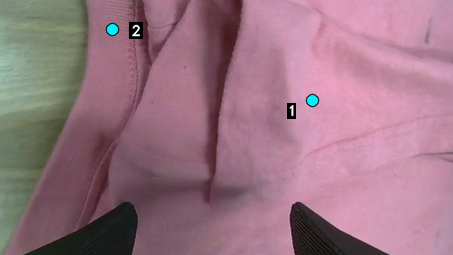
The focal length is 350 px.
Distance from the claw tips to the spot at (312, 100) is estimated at 75 mm.
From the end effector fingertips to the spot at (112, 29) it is 82 mm.
